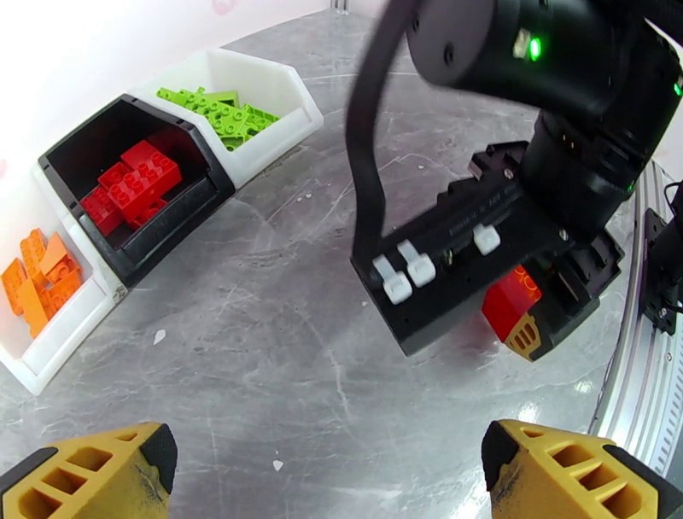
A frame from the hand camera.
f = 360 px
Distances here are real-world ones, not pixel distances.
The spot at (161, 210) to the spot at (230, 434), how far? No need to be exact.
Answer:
about 172 millimeters
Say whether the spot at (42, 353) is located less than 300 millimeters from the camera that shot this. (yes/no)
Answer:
yes
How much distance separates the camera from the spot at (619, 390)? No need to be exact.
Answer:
about 218 millimeters
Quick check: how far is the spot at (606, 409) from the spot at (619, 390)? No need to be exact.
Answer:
about 25 millimeters
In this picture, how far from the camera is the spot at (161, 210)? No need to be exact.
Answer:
about 250 millimeters
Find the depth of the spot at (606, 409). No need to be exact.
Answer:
about 211 millimeters
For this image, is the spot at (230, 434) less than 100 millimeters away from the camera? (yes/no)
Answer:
no
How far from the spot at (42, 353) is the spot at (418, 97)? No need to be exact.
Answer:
about 495 millimeters
